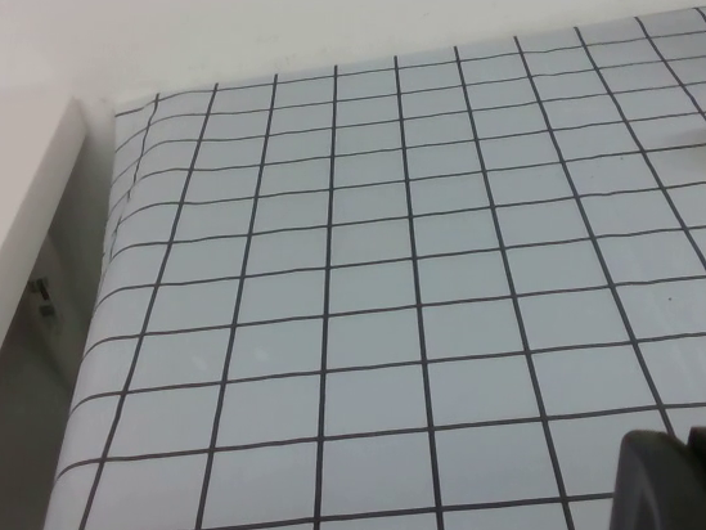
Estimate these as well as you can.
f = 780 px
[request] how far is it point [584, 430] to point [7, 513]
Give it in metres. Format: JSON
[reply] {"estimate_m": 0.388}
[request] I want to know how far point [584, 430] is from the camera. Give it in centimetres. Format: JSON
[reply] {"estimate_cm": 32.0}
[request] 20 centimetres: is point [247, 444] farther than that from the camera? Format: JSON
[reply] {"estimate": true}
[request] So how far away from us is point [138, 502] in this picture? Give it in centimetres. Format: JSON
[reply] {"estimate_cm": 32.3}
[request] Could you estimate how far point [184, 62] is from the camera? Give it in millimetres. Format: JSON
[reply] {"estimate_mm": 633}
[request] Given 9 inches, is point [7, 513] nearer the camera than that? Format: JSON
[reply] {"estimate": false}
